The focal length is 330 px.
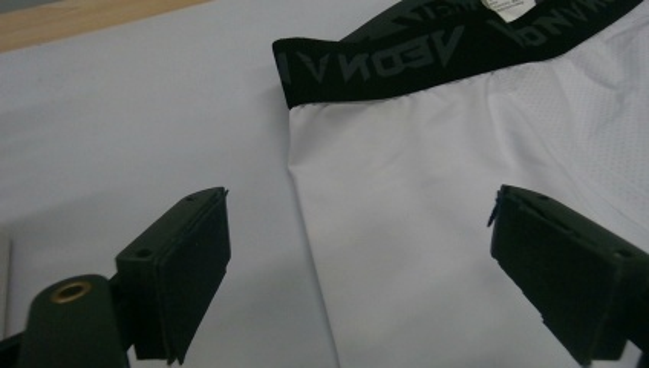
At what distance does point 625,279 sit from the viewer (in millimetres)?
61

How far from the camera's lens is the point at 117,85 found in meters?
0.190

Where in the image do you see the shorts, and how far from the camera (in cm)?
(398, 230), 13.9 cm

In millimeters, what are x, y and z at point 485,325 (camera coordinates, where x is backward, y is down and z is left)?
(-119, 51, -58)

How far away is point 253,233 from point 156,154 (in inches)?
2.66

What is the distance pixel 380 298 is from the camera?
0.125 metres

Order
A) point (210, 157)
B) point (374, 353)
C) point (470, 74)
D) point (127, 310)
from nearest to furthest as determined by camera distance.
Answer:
point (127, 310) < point (374, 353) < point (210, 157) < point (470, 74)

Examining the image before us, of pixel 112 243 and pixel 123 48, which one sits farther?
pixel 123 48

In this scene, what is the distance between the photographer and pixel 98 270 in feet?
0.432

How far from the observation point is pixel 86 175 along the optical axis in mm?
157

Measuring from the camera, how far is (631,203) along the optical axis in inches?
5.69

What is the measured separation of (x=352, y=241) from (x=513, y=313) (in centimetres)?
6.5

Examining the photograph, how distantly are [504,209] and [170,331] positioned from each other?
0.283ft

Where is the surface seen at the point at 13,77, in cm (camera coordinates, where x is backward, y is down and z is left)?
(-19.4, -6.2, 18.3)

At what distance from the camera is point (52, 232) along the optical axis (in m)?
0.141

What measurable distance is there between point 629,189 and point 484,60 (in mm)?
94

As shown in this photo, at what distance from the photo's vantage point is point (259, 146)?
165mm

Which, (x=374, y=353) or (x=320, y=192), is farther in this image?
(x=320, y=192)
